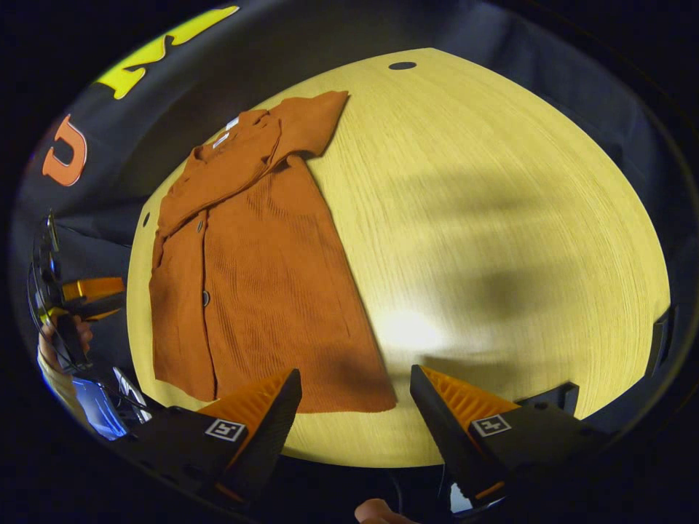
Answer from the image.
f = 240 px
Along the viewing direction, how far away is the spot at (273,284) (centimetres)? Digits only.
23.3
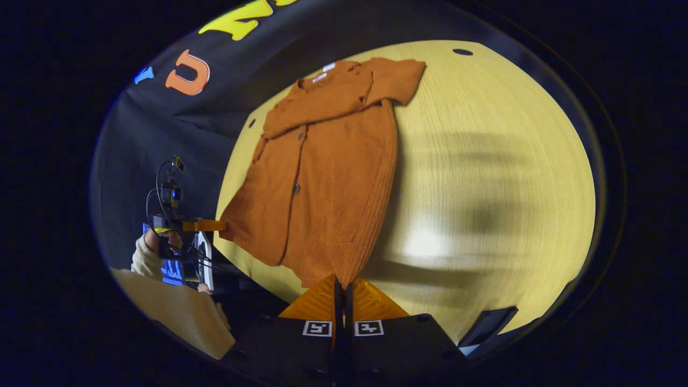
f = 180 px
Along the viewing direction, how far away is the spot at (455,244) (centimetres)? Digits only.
15.9
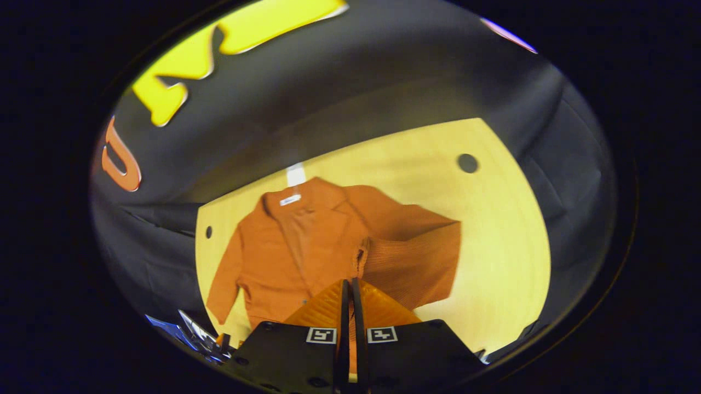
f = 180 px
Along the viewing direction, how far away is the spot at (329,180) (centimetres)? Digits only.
41.9
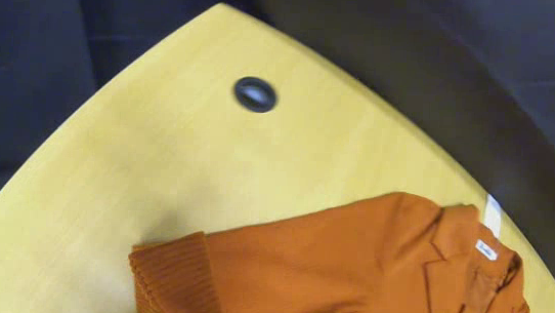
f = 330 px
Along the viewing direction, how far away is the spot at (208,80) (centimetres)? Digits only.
35.8
